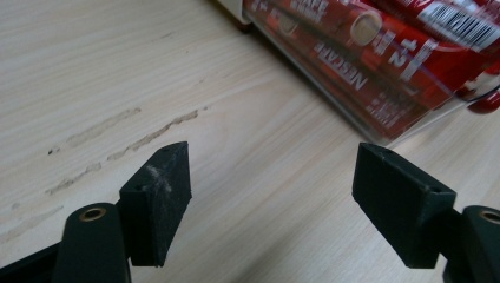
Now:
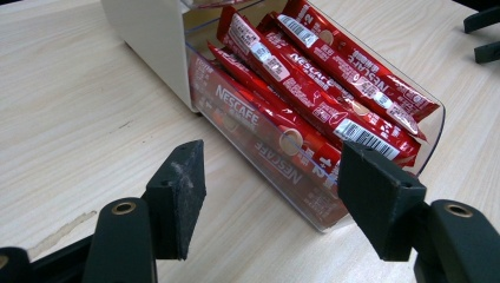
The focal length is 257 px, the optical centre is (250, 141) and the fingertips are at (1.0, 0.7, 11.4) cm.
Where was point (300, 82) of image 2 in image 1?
out of view
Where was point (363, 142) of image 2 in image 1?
[454, 26]
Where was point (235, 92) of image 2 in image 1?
out of view
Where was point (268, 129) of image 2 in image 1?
[338, 15]
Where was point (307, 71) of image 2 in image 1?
out of view
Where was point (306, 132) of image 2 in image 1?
[385, 15]
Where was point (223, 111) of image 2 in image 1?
[281, 9]
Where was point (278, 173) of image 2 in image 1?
[339, 79]
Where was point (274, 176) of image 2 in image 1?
[331, 87]
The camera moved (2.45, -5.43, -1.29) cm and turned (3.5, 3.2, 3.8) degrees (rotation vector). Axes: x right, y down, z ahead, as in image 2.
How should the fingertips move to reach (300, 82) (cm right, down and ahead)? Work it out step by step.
Same point in image 1: out of view, so can't triangulate
Estimated depth: about 16.2 cm
Right of the camera = (x - centre x) * depth / focal length = (300 - 250) * 16.2 / 257 = 3.2 cm
Down from the camera = (y - centre y) * depth / focal length = (82 - 141) * 16.2 / 257 = -3.7 cm
Offset = (right, down, depth) - fingertips = (3.2, -3.7, 16.2) - (1.0, 0.7, 11.4) = (2.2, -4.4, 4.8) cm
Between the fingers? no
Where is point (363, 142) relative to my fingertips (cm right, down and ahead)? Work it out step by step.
Same point in image 1: (454, 26)
Lens distortion: small
Corrected for the turn = (454, 26) rotated by (-3.5, -3.2, -3.8) degrees = (420, 37)
Shift in y = 37 - 142 = -105 px
Pixels from centre = 37 - 141 = -104 px
Depth = (focal length * move down - pixels from centre * move ahead) / shift = (257 * (-5.43) - (-104) * (-1.29)) / (-105) = (-1395.51 - 134.16) / (-105) = -1529.67 / (-105) = 14.6 cm
Right of the camera = (x - centre x) * depth / focal length = (363 - 250) * 14.6 / 257 = 6.4 cm
Down from the camera = (y - centre y) * depth / focal length = (142 - 141) * 14.6 / 257 = 0.1 cm
Offset = (right, down, depth) - fingertips = (6.4, 0.1, 14.6) - (1.0, 0.7, 11.4) = (5.4, -0.6, 3.2) cm
Between the fingers? no
